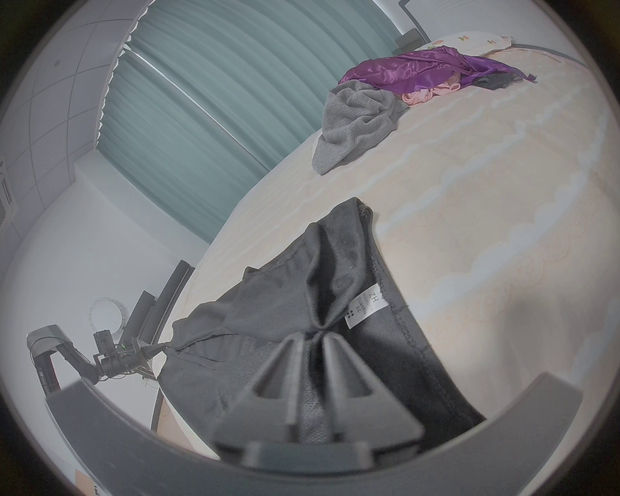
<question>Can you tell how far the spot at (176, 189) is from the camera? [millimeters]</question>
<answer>1713 mm</answer>
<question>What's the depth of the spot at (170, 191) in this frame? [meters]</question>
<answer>1.735 m</answer>
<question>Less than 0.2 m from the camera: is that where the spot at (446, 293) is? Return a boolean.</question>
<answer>true</answer>
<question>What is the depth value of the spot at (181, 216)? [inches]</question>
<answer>80.0 in</answer>
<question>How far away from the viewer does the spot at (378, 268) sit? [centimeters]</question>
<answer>11.8 cm</answer>
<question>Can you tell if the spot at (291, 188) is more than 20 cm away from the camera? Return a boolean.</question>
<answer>true</answer>
